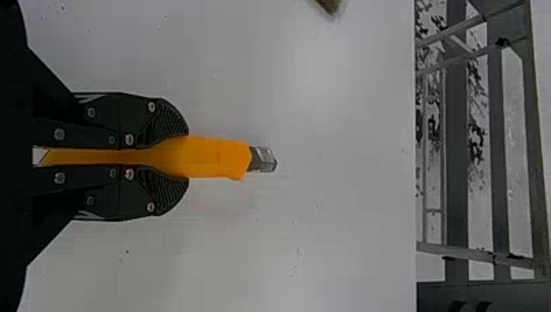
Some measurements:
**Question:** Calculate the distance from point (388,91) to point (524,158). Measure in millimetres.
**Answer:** 3340

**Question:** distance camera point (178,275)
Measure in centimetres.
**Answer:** 23.8

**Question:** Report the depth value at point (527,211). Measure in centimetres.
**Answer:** 275.3

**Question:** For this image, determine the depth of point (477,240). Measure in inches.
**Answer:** 84.7

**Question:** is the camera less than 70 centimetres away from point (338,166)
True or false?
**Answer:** True

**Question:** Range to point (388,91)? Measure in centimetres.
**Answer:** 42.7

